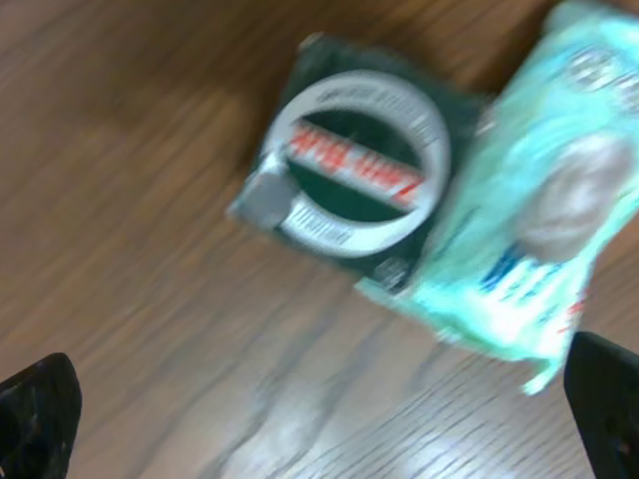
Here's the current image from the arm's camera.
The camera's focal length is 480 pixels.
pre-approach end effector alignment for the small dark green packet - 1.8 centimetres right, then 3.3 centimetres up
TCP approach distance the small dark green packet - 7.2 centimetres
